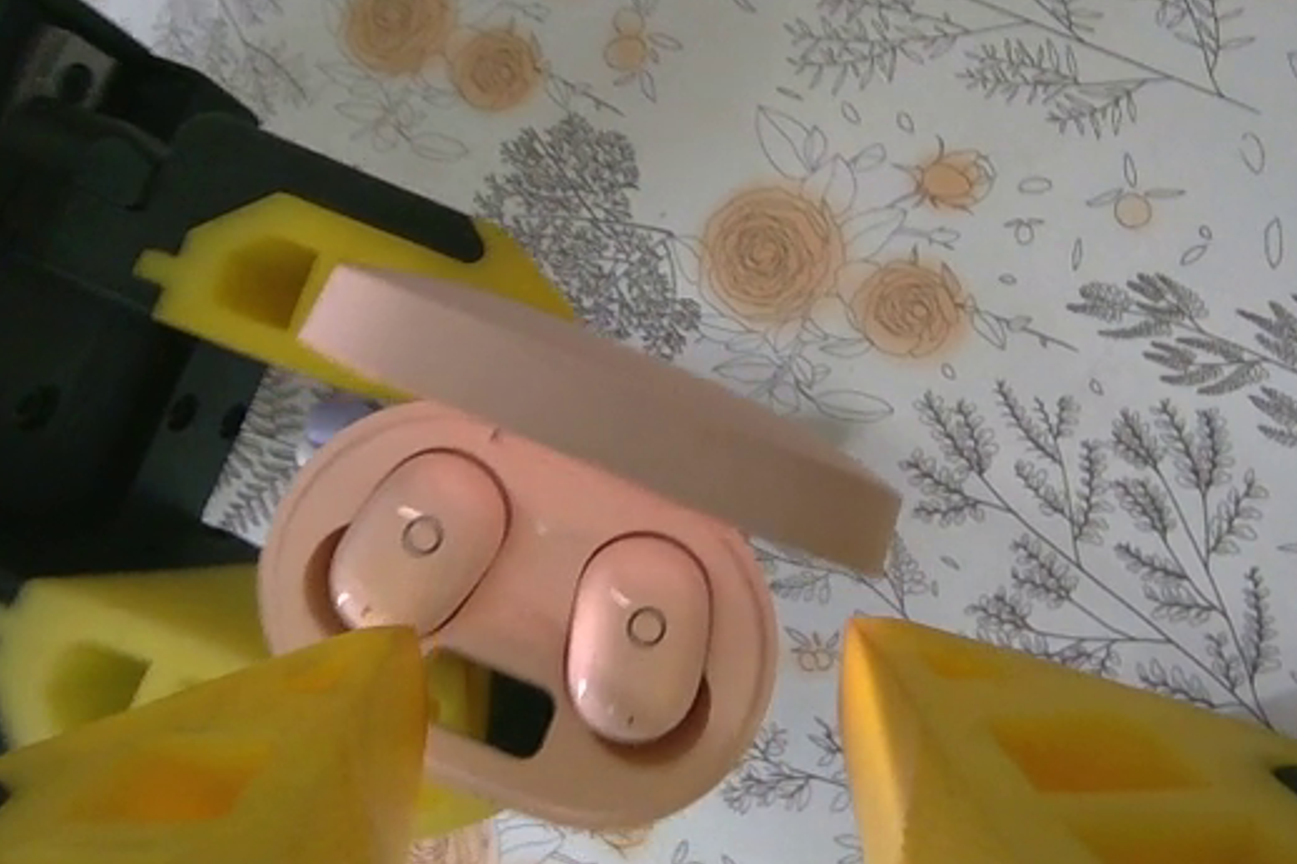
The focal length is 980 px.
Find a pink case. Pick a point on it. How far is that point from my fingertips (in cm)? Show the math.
Where the fingertips would meet: at (633, 669), depth ≈ 9.3 cm
Pink case: at (599, 442), depth ≈ 7.7 cm
Ahead = object depth - fingertip depth = 7.7 - 9.3 = -1.6 cm
Right of the fingertips ≈ -0.3 cm
Down from the fingertips ≈ -2.4 cm
Straight-line distance = √(ahead² + right² + down²) = √((-1.6)² + (-0.3)² + (-2.4)²) = 2.9 cm
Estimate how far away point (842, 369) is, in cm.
27.4
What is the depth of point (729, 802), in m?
0.262
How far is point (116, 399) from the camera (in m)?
0.142
